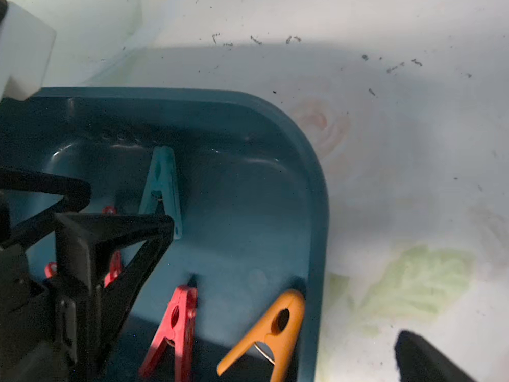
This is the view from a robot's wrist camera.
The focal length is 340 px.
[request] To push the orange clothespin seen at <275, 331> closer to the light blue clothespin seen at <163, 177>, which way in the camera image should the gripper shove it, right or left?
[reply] left
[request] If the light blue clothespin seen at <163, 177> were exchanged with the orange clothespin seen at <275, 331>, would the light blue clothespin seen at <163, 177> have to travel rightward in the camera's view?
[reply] yes
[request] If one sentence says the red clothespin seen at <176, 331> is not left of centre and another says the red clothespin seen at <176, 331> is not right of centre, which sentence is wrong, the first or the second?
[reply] the first
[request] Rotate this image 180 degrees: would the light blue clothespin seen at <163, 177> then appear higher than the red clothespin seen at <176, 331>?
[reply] no
